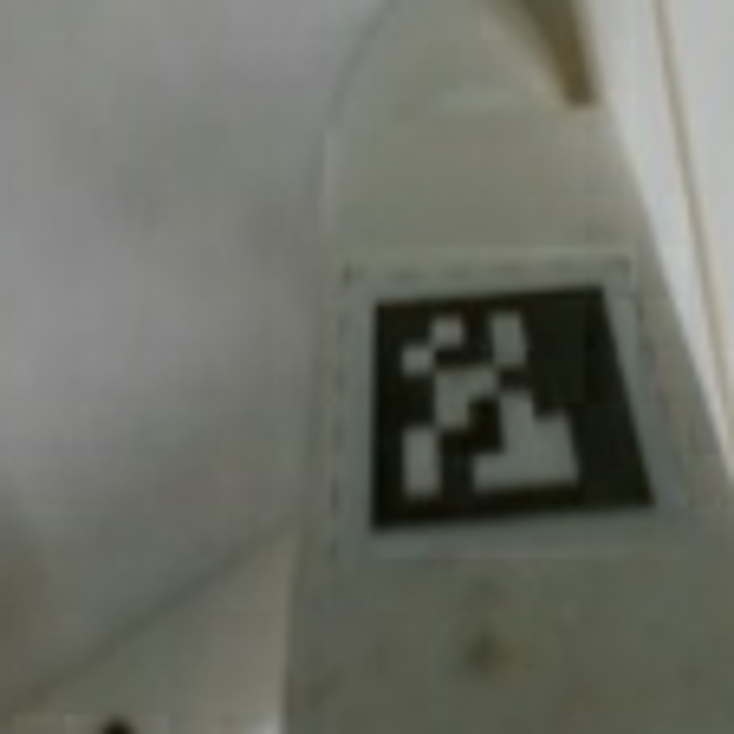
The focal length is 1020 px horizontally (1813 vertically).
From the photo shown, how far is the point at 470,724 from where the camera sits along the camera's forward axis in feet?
0.21

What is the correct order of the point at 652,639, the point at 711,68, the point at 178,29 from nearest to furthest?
the point at 652,639
the point at 711,68
the point at 178,29

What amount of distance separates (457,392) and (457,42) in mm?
46

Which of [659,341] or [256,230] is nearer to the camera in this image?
[659,341]

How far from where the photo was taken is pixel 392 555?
0.239 feet

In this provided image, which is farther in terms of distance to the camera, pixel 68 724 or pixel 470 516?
pixel 68 724

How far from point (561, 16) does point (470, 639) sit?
7.3cm

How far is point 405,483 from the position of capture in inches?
3.04

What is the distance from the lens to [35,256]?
14.2 cm

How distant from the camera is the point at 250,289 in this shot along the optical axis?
144 mm

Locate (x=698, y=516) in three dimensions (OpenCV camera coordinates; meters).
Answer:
(0.024, 0.006, 0.072)

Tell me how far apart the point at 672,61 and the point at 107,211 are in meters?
0.07

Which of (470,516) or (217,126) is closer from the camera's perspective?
(470,516)

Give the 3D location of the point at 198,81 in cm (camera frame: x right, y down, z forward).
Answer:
(-2.2, -2.1, 13.6)

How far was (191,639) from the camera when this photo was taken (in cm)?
14.9

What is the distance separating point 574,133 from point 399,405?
37 mm

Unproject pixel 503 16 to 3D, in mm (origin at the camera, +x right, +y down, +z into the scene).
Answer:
(17, -24, 125)

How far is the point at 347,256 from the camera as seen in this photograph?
0.10 m

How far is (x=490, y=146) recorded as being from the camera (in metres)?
0.11

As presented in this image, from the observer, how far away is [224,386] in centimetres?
14.8

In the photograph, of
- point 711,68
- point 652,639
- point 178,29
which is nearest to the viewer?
point 652,639
